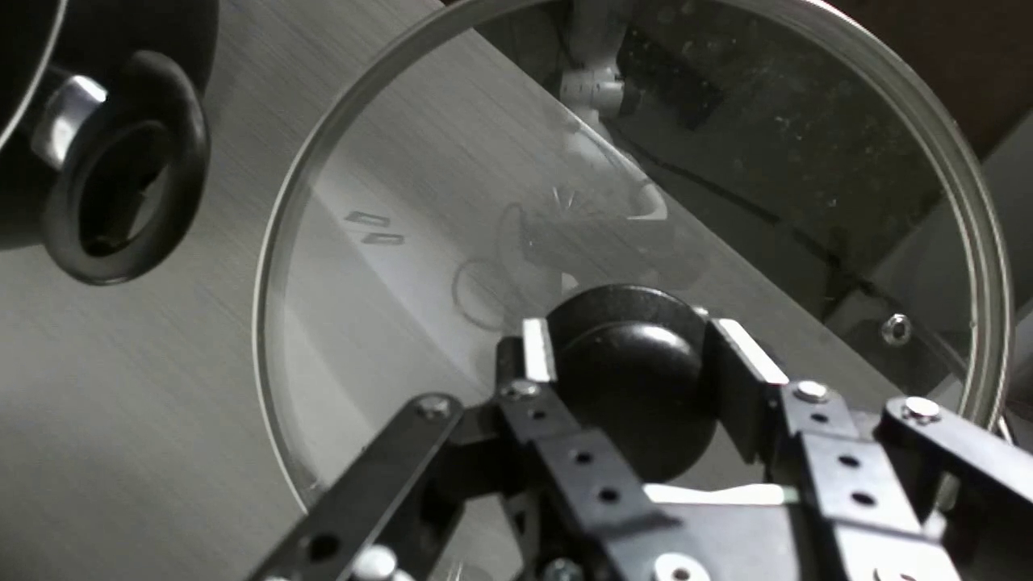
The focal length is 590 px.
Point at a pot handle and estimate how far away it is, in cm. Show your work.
Pixel: (141, 135)
Opposite edges: (87, 282), (181, 69)
Apparent size = sqrt((181 - 87)**2 + (282 - 69)**2) = 233 px
True size ~ 7.9 cm
Depth = focal length * true size / apparent size = 590 * 7.9 / 233 = 20.0 cm
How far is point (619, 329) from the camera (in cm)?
15.9
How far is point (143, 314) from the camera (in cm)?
31.9
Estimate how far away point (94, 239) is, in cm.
20.1
